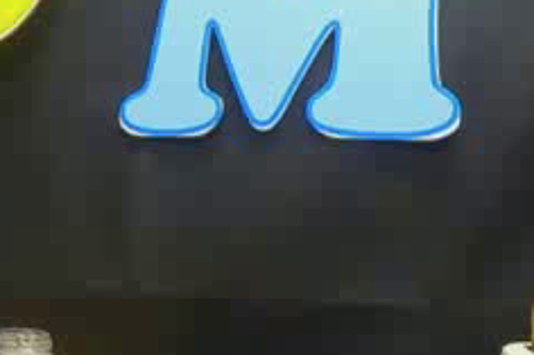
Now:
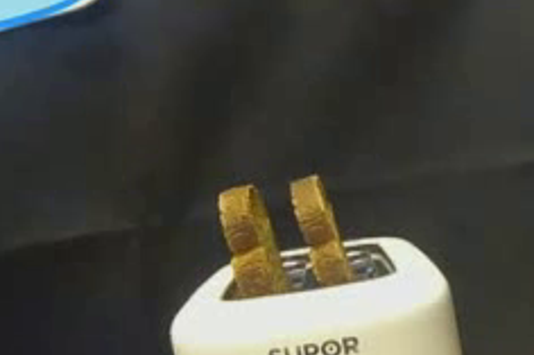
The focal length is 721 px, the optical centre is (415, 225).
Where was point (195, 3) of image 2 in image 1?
[505, 151]
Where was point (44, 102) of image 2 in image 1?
[381, 201]
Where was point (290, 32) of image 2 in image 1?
out of view
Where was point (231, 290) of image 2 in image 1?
out of view
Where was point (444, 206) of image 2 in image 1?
out of view
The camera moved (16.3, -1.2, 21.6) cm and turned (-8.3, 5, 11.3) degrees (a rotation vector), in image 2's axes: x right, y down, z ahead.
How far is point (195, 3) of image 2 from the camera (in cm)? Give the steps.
Match in image 1: (505, 151)
Lens distortion: too large to triangulate
Depth ≈ 47.8 cm
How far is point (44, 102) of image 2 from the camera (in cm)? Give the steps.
Match in image 1: (381, 201)
Lens distortion: too large to triangulate
Depth ≈ 47.0 cm
